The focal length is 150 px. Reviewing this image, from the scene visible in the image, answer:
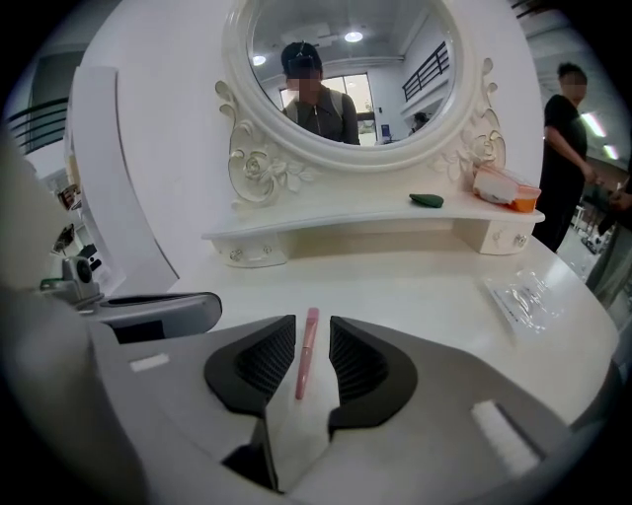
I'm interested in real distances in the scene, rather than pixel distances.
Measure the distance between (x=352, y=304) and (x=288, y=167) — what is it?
0.288 metres

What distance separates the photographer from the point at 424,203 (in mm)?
196

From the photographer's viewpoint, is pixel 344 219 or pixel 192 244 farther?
pixel 192 244

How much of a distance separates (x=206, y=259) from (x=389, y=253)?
0.460 meters

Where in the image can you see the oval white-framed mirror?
(346, 74)

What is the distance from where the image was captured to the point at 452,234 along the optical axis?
0.268 m

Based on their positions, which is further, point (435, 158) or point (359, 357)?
point (435, 158)

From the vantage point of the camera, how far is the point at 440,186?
0.249 metres

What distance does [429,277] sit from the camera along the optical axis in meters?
0.194

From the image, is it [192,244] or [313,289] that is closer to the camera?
[313,289]

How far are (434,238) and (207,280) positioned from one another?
0.500 m

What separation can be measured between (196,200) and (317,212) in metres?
0.431

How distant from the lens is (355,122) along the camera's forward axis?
0.236 meters

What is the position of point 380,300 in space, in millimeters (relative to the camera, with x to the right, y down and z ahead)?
(87, 69, 183)

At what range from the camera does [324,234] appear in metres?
0.353

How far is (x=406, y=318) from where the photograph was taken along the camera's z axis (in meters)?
0.153

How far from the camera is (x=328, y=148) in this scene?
0.808 ft

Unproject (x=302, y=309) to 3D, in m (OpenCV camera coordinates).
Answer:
(-0.017, 0.083, 0.194)
